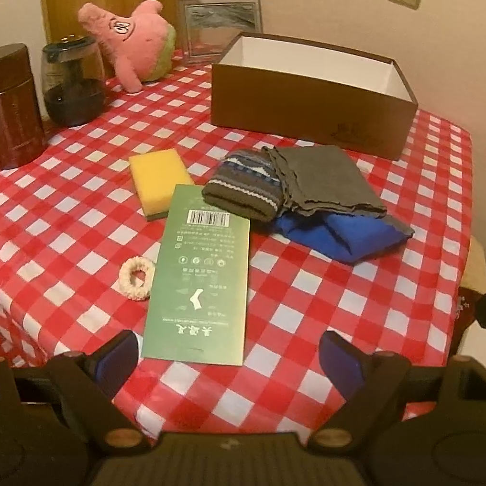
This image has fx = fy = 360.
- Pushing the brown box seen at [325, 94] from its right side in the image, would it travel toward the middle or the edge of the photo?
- The middle.
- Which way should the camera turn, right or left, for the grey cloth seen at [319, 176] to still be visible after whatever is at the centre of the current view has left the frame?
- Right.
